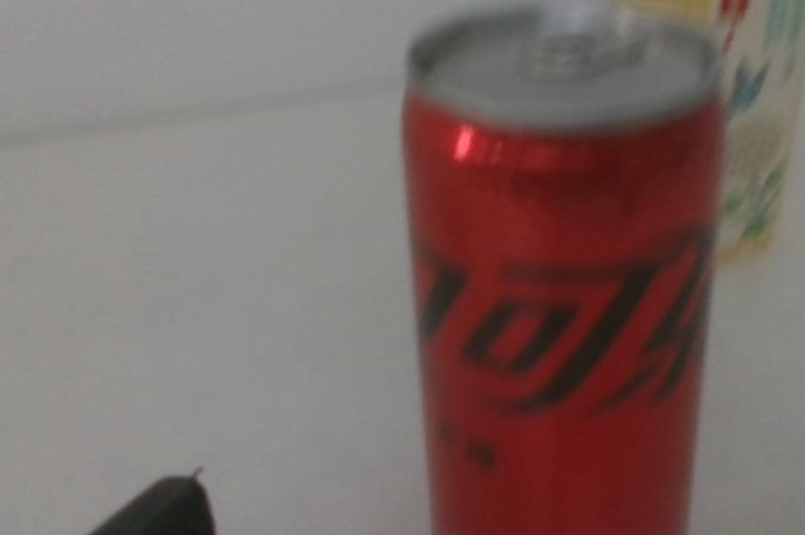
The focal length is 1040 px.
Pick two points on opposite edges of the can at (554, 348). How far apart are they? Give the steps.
Actual size ≈ 5.2 cm
Endpoints: (420, 348), (702, 348)
Size in the image = 702 - 420 = 282 px
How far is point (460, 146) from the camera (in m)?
0.157
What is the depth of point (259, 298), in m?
0.378
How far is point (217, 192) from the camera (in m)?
0.448
